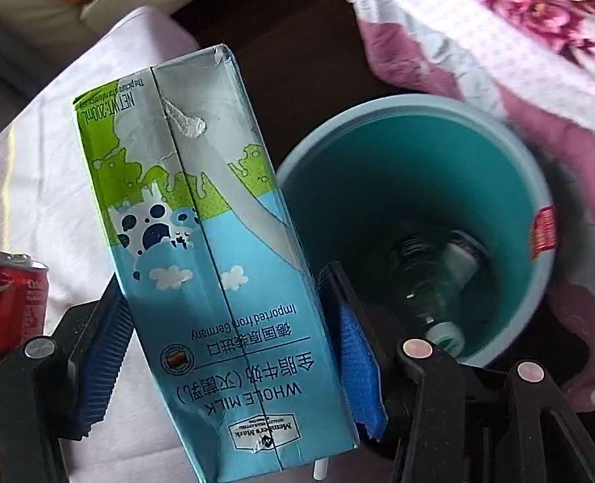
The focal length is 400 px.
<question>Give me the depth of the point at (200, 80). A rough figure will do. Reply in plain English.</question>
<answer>In this image, the depth of the point at (200, 80) is roughly 4 inches.</answer>
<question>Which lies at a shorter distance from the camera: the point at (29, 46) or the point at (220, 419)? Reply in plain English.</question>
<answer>Out of the point at (29, 46) and the point at (220, 419), closest to the camera is the point at (220, 419).</answer>
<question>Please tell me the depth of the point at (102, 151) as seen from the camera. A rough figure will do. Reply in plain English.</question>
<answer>The distance between the lens and the point at (102, 151) is 4 inches.</answer>
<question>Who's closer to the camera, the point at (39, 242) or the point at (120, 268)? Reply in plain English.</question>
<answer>When the point at (39, 242) and the point at (120, 268) are compared by distance to the camera, the closer is the point at (120, 268).</answer>
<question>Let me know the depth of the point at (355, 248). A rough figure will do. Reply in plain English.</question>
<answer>The point at (355, 248) is at a depth of 18 inches.</answer>
